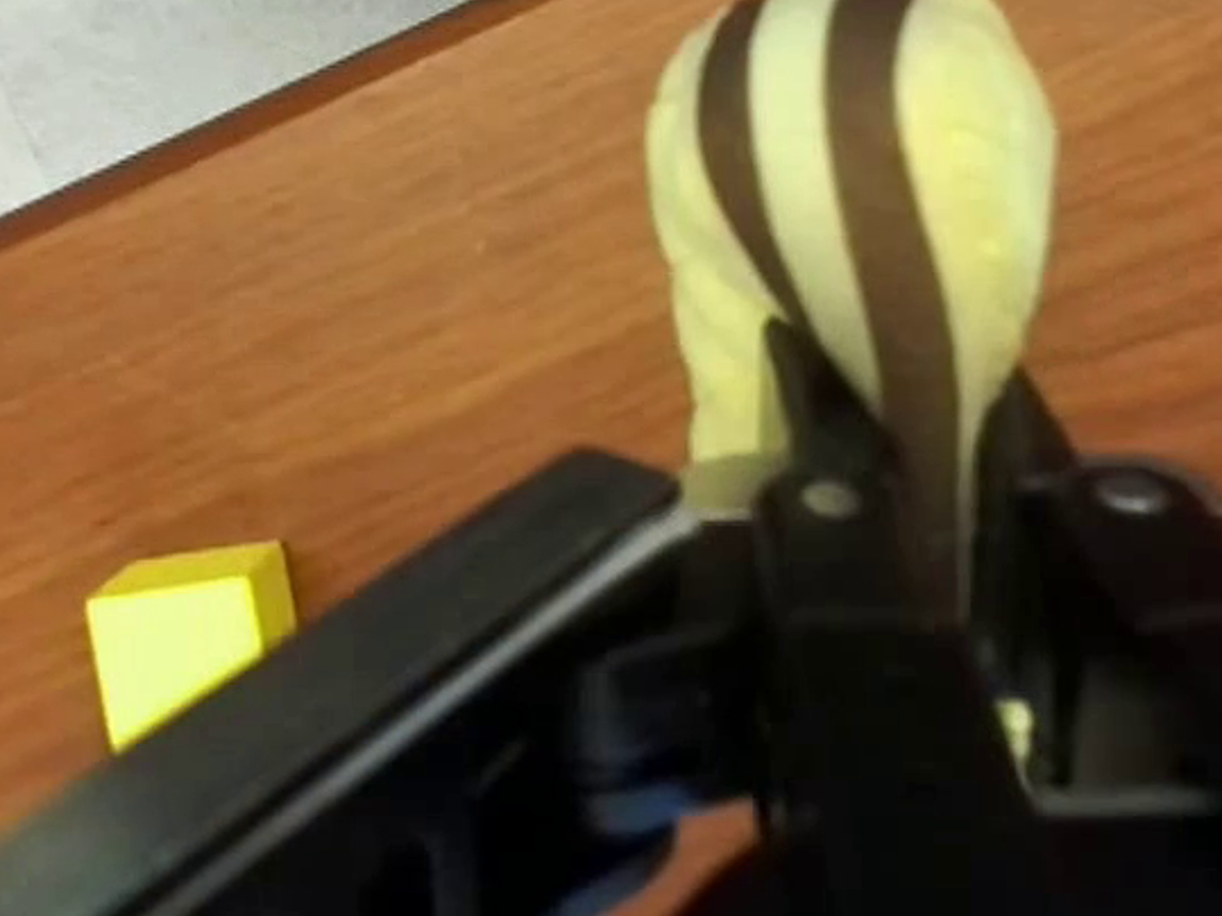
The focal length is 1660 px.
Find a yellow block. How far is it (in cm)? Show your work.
Location: (189, 613)
Opposite edges: (98, 676), (282, 551)
Span in the image = √((282 - 98)² + (676 - 551)²) = 222 px
Real span ≈ 3.8 cm
Depth = focal length · real span / span in the image = 1660 · 3.8 / 222 = 28.4 cm
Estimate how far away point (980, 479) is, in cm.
13.5
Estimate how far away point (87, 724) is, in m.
0.321
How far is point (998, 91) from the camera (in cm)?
15.5
